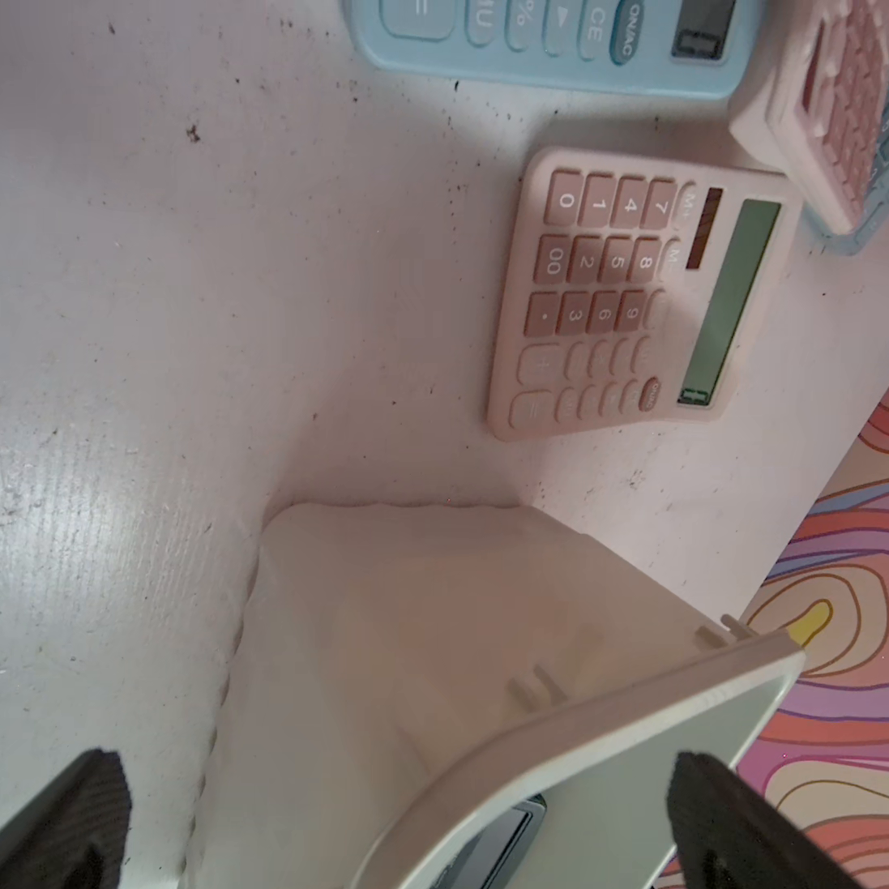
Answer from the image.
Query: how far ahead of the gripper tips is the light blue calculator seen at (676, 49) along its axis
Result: It's 17.3 centimetres.
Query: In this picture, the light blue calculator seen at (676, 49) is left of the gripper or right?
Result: Looks like right.
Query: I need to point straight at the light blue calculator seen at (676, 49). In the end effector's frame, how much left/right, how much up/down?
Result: It's 8.8 centimetres to the right and 12.8 centimetres up in the gripper's frame.
